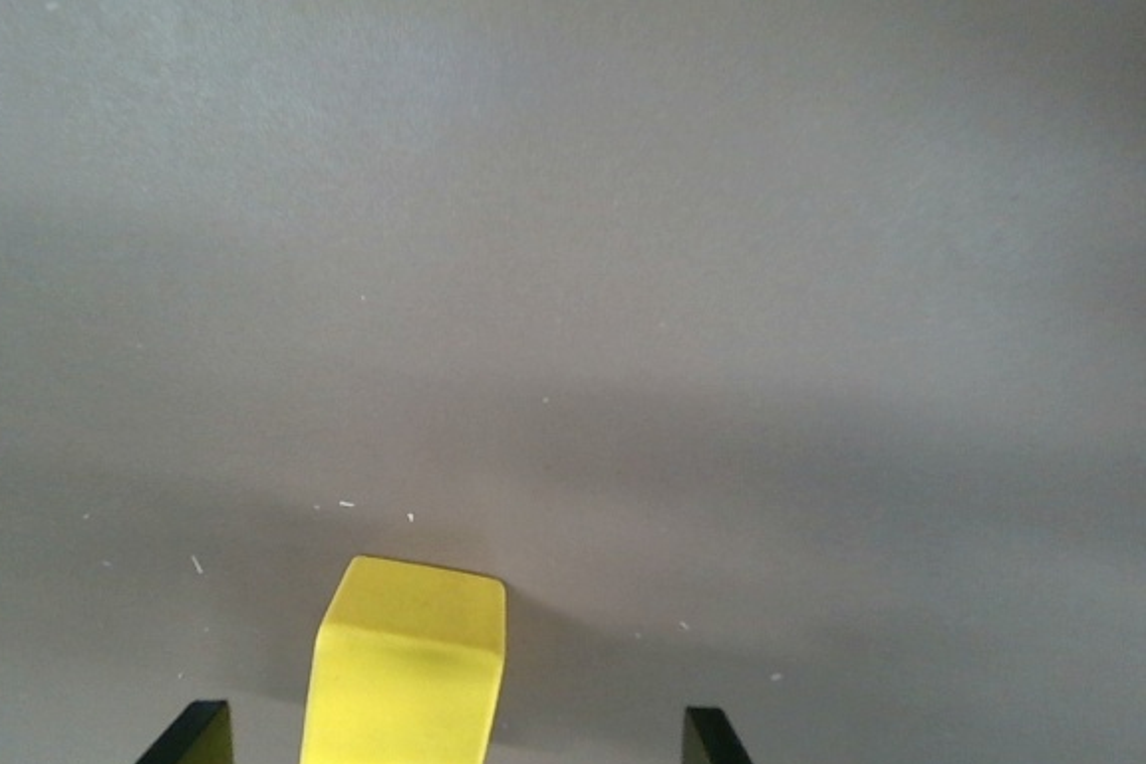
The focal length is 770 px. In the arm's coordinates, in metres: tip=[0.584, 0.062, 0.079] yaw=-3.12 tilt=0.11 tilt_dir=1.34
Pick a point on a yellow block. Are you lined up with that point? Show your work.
Yellow block: pixel (412, 639)
Where the gripper would land: (480, 613)
Gap right in the picture ≈ -0.017 m
Gap up in the picture ≈ -0.002 m
Picture right, in the arm's axes = (cos(yaw), sin(yaw)) = (cos(-3.12), sin(-3.12)) = (-1.000, -0.022)
Picture up, in the arm's axes = (-sin(yaw), cos(yaw)) = (0.022, -1.000)
Move = gap right · picture right + gap up · picture up = -0.017 · (-1.000, -0.022) + (-0.002) · (0.022, -1.000) = (0.017, 0.002) m
Target = tip + move = (0.584, 0.062) + (0.017, 0.002) = (0.601, 0.064) m
Distance to move = √(0.017² + 0.002²) = 0.017 m
Lined up (within 0.02 m)? 0.017 < 0.02, so yes
